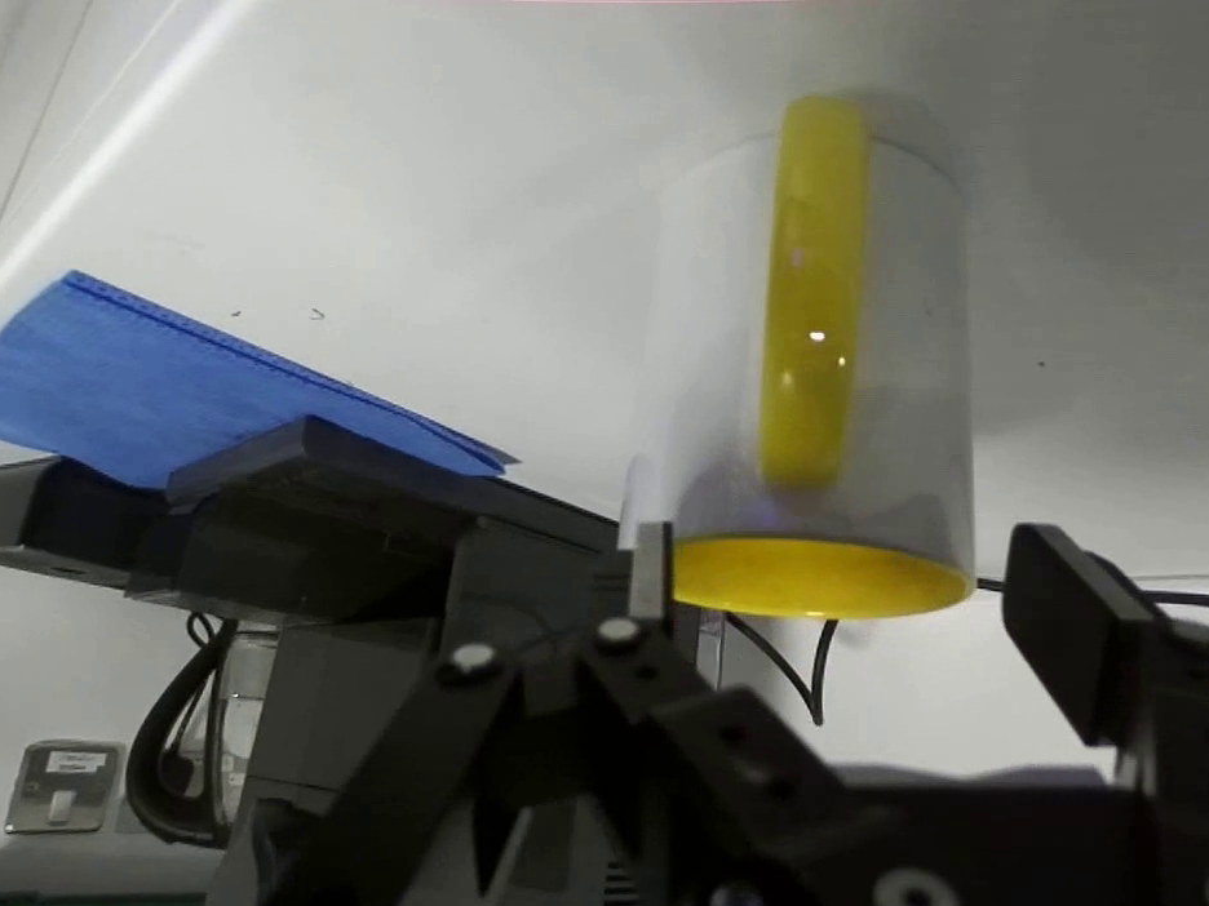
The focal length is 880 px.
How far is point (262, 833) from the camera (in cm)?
38.9
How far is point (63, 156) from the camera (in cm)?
26.2
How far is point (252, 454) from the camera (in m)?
0.425
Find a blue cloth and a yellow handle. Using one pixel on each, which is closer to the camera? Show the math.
Blue cloth: pixel (109, 382), depth ≈ 37.6 cm
Yellow handle: pixel (820, 195), depth ≈ 15.6 cm
Compare the depths: 15.6 < 37.6
Closer: yellow handle
